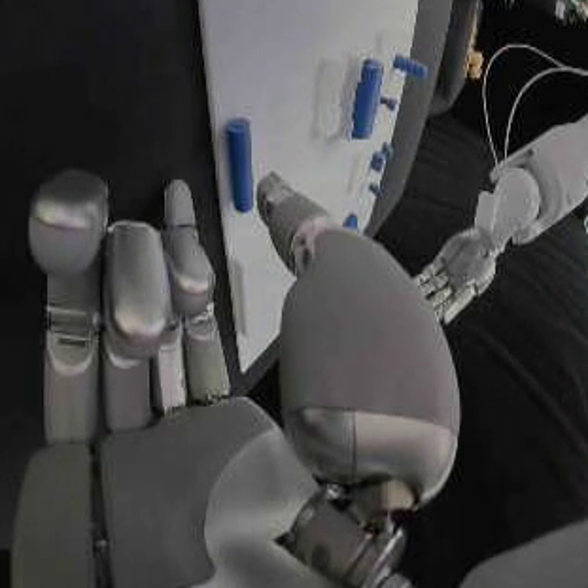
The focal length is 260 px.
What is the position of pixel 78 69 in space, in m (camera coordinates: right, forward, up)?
(-0.088, 0.063, 0.077)

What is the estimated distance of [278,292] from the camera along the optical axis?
0.992 ft

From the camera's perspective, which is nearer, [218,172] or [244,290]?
[218,172]

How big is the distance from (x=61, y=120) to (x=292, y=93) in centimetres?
15.2

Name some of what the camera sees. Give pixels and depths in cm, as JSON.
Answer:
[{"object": "peg", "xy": [239, 165], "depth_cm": 14.6}]

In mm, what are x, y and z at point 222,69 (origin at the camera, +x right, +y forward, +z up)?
(-35, 115, 101)

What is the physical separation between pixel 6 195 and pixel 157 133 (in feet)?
0.277

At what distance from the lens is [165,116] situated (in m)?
0.109

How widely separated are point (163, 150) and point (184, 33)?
5.4 cm

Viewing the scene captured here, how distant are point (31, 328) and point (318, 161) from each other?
0.258 meters

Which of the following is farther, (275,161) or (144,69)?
(275,161)

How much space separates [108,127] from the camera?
0.088 metres

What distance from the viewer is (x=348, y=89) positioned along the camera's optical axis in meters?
0.213

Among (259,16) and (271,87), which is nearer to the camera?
(259,16)

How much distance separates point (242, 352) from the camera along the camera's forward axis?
12.44 inches

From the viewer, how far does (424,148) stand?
71.17 inches

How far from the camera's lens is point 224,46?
10.8 cm

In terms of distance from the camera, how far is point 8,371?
3.71 inches
